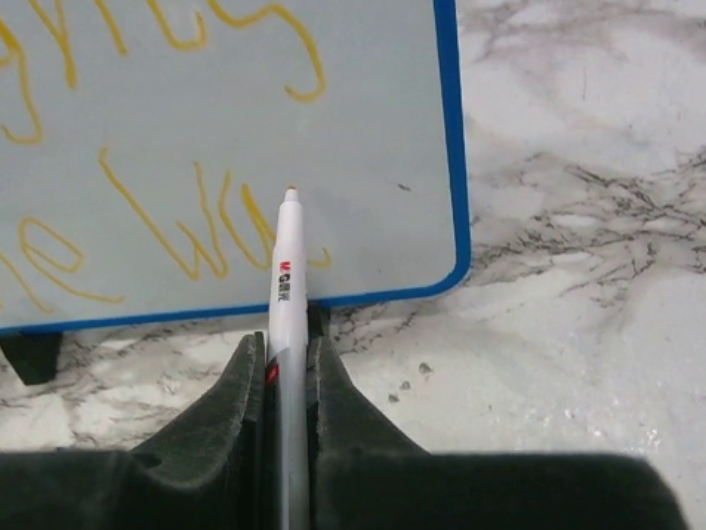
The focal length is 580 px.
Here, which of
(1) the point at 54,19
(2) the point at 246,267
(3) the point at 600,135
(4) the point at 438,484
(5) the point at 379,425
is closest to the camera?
(4) the point at 438,484

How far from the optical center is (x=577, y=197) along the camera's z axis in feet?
0.892

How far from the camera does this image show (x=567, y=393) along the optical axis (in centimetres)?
24.0

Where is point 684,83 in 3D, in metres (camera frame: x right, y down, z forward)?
(0.158, -0.086, 0.285)

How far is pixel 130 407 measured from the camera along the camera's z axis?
0.886 ft

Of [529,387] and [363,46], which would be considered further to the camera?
[529,387]

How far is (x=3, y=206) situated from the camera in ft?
0.693

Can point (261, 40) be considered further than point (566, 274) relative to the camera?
No

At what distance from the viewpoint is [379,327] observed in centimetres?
26.4

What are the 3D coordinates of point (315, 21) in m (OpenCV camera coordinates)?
(-0.011, -0.070, 0.167)

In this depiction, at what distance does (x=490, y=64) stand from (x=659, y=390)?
0.178 m

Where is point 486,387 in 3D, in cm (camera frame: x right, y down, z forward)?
(5.6, 5.1, 24.6)

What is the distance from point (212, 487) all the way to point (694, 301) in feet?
0.797

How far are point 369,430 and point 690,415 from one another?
0.636ft

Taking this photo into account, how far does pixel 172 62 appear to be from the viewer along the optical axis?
17.3 centimetres

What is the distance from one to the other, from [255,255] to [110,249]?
5.8 cm

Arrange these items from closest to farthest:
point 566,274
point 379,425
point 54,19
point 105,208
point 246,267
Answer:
point 379,425 → point 54,19 → point 105,208 → point 246,267 → point 566,274

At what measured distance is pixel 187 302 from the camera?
0.820 feet

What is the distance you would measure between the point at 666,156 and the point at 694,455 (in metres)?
0.132

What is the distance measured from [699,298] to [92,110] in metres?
0.244

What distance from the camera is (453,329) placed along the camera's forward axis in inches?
10.16

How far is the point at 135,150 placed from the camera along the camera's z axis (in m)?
0.194

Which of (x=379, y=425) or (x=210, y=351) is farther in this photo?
(x=210, y=351)
